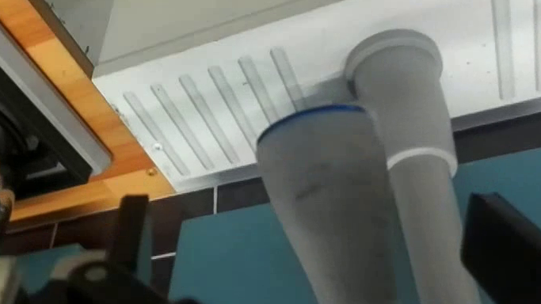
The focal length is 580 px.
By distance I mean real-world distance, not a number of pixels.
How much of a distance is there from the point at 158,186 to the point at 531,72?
24.3 centimetres

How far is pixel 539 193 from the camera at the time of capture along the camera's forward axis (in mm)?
291

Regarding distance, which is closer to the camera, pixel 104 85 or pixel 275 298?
pixel 275 298

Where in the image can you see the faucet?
(334, 210)

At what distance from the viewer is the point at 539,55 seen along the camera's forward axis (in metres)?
0.320

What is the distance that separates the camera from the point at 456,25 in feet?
1.002

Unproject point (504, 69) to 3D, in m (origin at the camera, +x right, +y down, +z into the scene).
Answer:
(0.124, -0.044, 0.326)

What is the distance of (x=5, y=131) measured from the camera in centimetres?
33.0

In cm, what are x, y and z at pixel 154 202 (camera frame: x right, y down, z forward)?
(-8.5, 3.7, 41.8)

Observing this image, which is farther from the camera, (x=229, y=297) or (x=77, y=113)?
(x=77, y=113)

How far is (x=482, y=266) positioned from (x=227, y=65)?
0.202m

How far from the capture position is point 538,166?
30.1 centimetres

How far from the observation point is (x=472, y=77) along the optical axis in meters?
0.331

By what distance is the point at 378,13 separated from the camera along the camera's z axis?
0.301 metres

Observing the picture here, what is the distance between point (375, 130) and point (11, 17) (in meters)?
0.202

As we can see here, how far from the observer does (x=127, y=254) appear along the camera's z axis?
121 millimetres

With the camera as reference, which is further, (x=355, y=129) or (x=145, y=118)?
(x=145, y=118)

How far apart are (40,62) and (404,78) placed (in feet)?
0.663
